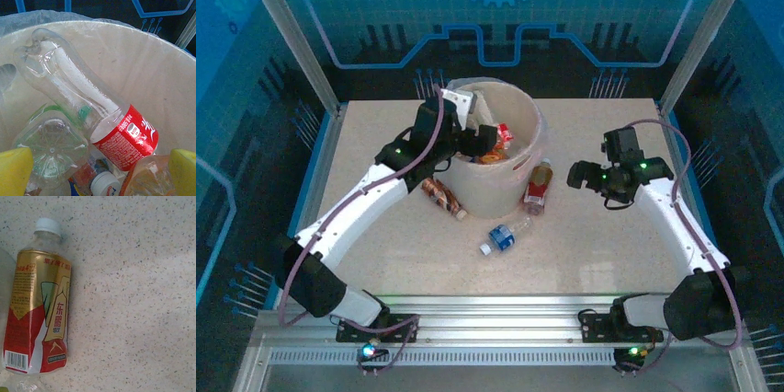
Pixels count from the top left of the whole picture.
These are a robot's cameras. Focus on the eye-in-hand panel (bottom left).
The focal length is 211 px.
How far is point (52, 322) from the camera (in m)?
0.240
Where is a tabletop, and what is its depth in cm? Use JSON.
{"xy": [163, 296], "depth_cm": 25.4}
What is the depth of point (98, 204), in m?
0.275
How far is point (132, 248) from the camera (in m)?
0.264
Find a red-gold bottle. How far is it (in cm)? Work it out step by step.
Position in the image: (38, 314)
Endpoints: (33, 374), (41, 218)
Apparent span = √((41 - 33)² + (374 - 218)²) = 156 px
True span ≈ 17.8 cm
Distance = focal length × true span / apparent span = 211 × 17.8 / 156 = 24.1 cm
